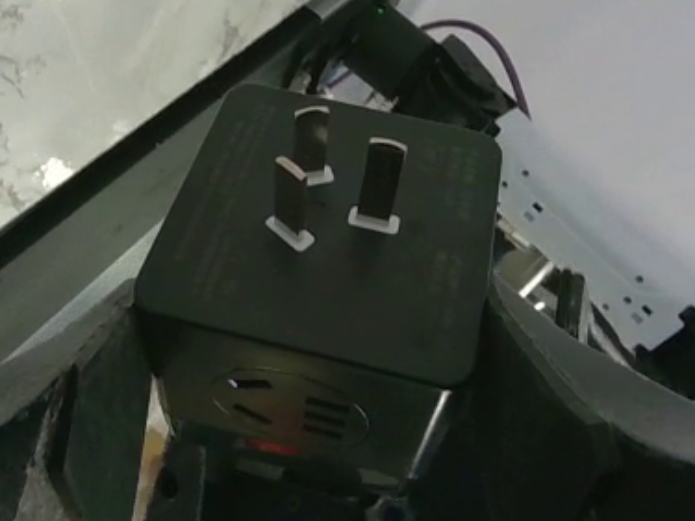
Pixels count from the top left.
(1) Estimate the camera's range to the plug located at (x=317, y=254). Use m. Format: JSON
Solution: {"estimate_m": 0.12}
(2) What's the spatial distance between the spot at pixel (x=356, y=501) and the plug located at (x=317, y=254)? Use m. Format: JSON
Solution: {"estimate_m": 0.13}
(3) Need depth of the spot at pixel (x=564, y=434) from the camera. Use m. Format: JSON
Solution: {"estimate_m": 0.08}
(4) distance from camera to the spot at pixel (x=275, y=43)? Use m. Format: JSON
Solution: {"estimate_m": 0.47}
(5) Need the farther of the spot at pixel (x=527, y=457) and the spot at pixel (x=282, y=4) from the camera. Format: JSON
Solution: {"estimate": "spot at pixel (x=282, y=4)"}
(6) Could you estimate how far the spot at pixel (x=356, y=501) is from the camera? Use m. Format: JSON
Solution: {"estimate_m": 0.23}
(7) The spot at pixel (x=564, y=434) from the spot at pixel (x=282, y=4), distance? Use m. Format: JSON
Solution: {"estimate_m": 0.38}
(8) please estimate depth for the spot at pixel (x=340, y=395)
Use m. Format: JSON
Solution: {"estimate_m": 0.13}
